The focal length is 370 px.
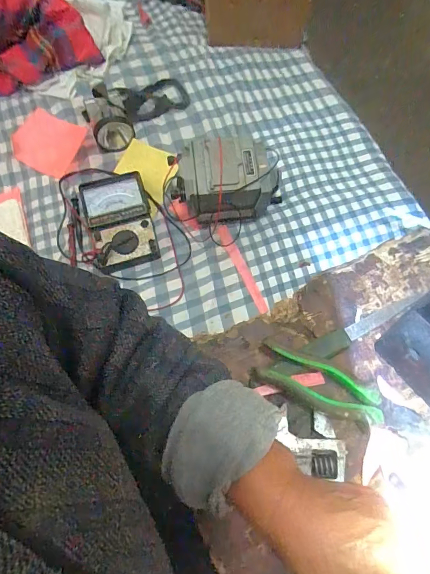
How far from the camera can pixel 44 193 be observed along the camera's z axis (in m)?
0.73

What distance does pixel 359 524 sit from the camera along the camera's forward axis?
27.2cm

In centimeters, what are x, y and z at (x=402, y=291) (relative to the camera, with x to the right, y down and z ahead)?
(22.4, 0.5, 42.8)

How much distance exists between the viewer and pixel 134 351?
0.33 metres

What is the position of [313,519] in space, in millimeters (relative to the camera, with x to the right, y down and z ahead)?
(75, 176, 281)

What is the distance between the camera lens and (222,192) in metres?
0.60

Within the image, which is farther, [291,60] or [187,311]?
[291,60]

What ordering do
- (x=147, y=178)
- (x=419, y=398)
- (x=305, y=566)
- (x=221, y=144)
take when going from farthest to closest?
1. (x=147, y=178)
2. (x=221, y=144)
3. (x=419, y=398)
4. (x=305, y=566)

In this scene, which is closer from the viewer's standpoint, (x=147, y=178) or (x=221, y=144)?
(x=221, y=144)

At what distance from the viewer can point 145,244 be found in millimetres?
661

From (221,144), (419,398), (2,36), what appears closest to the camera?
(419,398)

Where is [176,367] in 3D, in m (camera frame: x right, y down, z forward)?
(-0.035, 0.073, 0.340)

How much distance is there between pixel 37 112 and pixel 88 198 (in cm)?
29.5

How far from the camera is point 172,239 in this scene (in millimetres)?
695

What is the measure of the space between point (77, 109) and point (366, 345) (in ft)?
2.63

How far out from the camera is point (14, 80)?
851 millimetres

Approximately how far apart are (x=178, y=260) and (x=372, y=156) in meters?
0.46

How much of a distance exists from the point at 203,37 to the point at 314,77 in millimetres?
340

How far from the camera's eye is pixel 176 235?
27.49 inches

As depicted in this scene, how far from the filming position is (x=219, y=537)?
13.96 inches

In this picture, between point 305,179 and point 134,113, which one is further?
point 134,113

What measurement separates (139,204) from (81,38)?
0.43 metres

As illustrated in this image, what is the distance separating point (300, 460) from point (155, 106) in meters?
0.75
